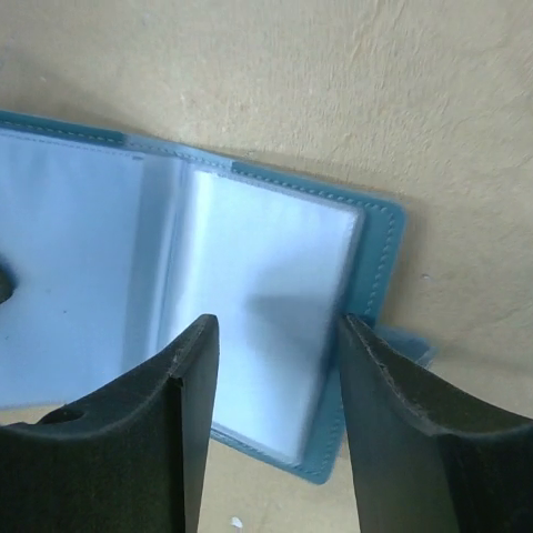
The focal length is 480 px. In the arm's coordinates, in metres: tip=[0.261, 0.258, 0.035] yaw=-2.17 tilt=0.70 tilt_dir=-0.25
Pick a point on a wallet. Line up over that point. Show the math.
Wallet: pixel (143, 232)
Going straight down, the gripper lands at: (290, 307)
Offset right in the picture ≈ -0.052 m
Offset up in the picture ≈ 0.025 m
Picture right, in the arm's axes = (cos(yaw), sin(yaw)) = (cos(-2.17), sin(-2.17)) = (-0.564, -0.826)
Picture up, in the arm's axes = (-sin(yaw), cos(yaw)) = (0.826, -0.564)
Move = offset right × picture right + offset up × picture up = -0.052 × (-0.564, -0.826) + 0.025 × (0.826, -0.564) = (0.050, 0.029) m
Target = tip + move = (0.261, 0.258) + (0.050, 0.029) = (0.311, 0.287) m
Length of the move = √(0.050² + 0.029²) = 0.058 m
Lined up before the move (within 0.02 m)? 0.058 ≥ 0.02, so no
